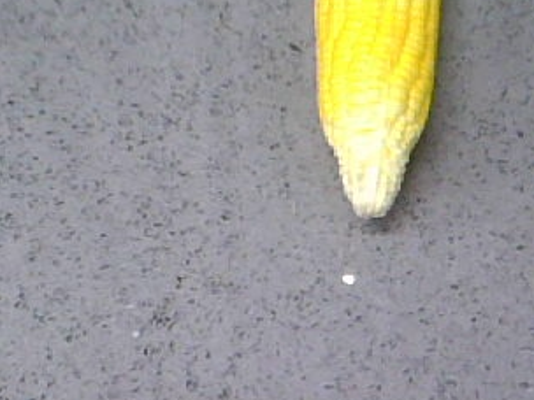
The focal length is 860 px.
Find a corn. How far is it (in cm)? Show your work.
Pixel: (378, 2)
Opposite edges: (316, 21), (438, 27)
Apparent span = √((438 - 316)² + (27 - 21)²) = 122 px
Actual span ≈ 4.6 cm
Depth = focal length × actual span / apparent span = 860 × 4.6 / 122 = 32.4 cm
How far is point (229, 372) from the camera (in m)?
0.290
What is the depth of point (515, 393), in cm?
28.9
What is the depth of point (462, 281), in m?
0.309
